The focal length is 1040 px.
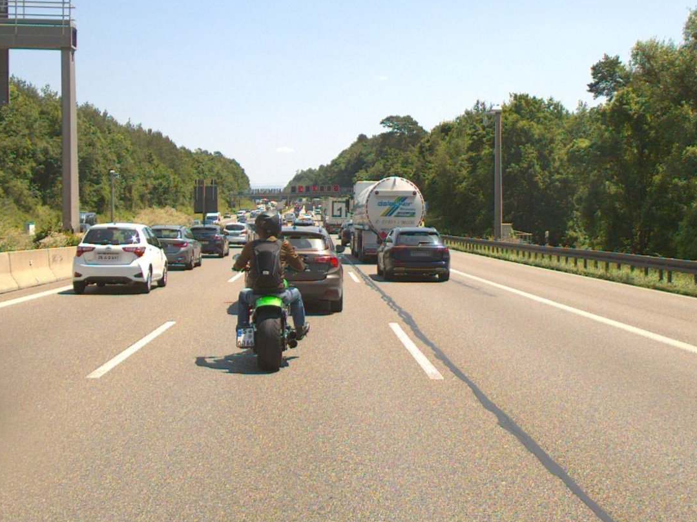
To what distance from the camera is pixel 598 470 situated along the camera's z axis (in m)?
6.72

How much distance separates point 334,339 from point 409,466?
7.42m

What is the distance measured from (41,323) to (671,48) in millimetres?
45249

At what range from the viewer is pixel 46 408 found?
8.63 m

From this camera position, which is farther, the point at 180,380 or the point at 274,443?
the point at 180,380

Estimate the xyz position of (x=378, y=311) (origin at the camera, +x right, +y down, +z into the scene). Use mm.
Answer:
(533, 864, 18569)

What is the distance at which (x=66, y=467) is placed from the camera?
6.58m

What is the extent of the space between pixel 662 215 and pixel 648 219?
2059 mm

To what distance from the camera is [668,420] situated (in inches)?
332

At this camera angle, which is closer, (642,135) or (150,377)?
(150,377)

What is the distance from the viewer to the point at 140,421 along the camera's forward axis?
818cm

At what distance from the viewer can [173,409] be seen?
339 inches

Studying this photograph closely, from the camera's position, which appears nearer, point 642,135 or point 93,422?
point 93,422

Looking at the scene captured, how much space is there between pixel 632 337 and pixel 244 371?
6.34 m

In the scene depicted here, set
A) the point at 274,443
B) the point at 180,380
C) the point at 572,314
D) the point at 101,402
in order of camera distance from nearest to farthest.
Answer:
the point at 274,443 → the point at 101,402 → the point at 180,380 → the point at 572,314

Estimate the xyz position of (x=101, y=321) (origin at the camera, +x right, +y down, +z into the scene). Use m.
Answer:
(-3.89, 0.90, 16.37)

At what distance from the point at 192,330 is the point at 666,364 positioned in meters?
6.80

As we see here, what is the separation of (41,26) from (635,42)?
3551 cm

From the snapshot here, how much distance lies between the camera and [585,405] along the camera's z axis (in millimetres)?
8987

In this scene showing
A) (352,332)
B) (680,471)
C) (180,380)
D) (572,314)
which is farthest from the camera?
(572,314)

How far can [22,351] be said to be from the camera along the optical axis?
1242cm

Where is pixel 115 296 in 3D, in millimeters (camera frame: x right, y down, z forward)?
(-4987, 720, 22264)

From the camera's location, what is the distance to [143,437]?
7553mm
